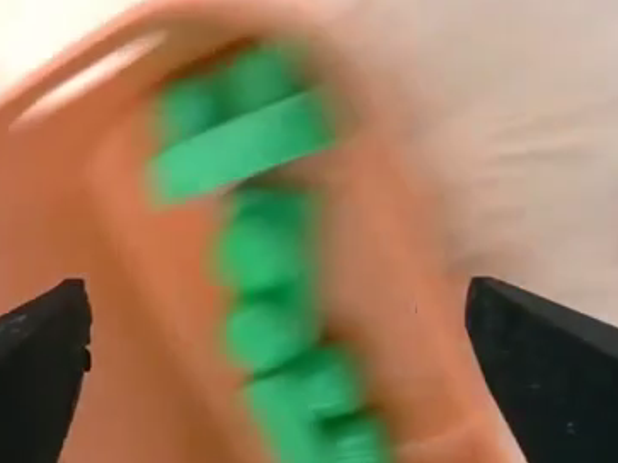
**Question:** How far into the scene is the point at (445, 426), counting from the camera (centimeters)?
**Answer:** 23.6 centimeters

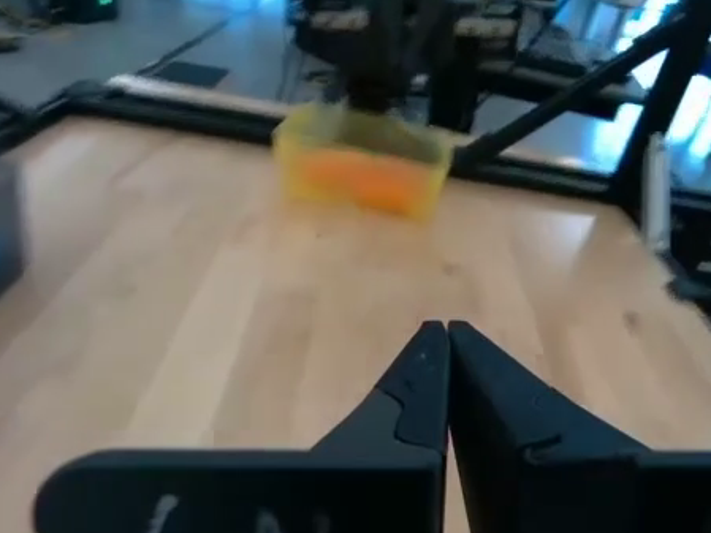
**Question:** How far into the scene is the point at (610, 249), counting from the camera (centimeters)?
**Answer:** 56.3 centimeters

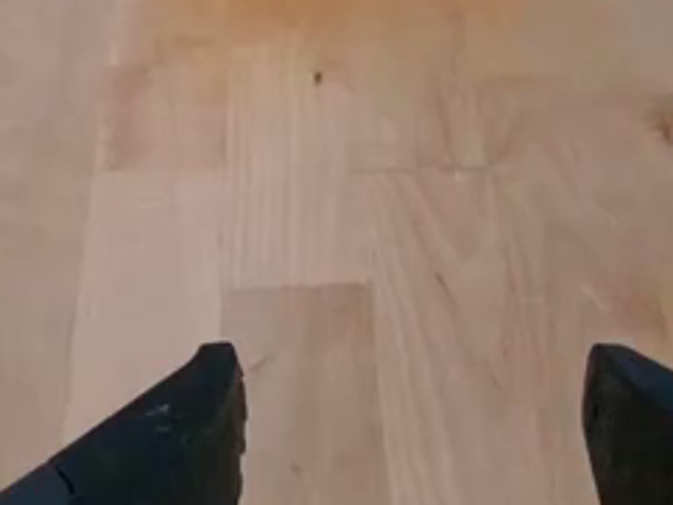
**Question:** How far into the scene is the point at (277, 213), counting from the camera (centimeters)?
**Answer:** 30.7 centimeters

